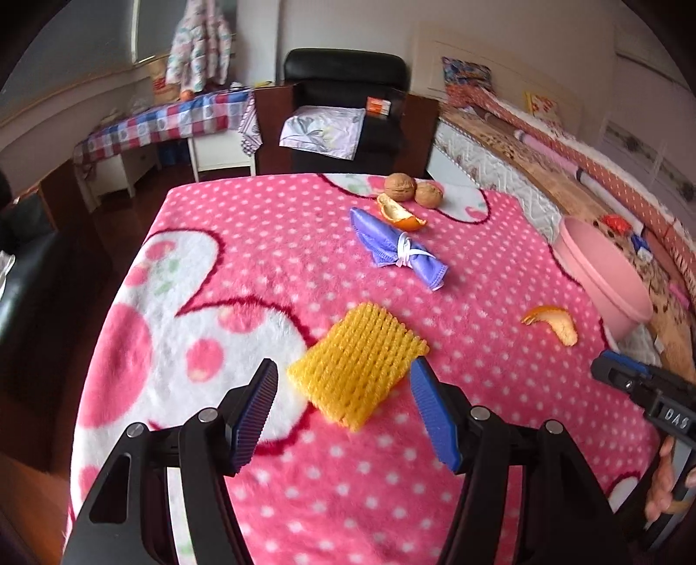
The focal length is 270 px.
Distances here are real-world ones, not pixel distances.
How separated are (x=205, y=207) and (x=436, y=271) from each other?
0.26 metres

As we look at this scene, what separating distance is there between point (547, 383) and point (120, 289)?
14.74 inches

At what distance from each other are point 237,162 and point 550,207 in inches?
57.53

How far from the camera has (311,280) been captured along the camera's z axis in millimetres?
213

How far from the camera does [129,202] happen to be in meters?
1.22

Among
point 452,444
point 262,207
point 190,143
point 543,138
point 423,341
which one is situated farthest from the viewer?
point 190,143

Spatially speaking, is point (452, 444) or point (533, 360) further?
point (533, 360)

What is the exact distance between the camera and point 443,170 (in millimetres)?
1187

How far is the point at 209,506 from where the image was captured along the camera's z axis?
39mm

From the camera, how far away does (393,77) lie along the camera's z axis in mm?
1303

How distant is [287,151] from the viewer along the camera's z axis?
1.21m

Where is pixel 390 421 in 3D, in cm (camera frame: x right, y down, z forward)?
(2.6, 7.5, 14.5)

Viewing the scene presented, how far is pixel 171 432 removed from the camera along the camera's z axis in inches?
2.64

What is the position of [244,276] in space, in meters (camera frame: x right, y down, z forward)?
(-0.084, -0.016, 0.210)

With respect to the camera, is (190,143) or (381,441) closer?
(381,441)

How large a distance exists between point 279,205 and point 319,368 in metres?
0.20

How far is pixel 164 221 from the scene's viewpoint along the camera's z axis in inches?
9.71

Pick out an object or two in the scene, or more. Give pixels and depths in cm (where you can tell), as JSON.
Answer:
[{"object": "yellow foam fruit net", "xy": [358, 363]}, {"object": "pink dotted blanket", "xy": [279, 243], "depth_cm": 24.2}, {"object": "black armchair", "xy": [348, 104], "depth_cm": 132.6}, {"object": "tied purple cloth", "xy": [400, 249], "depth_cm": 21.5}, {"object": "checked side table", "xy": [170, 125], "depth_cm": 97.3}]
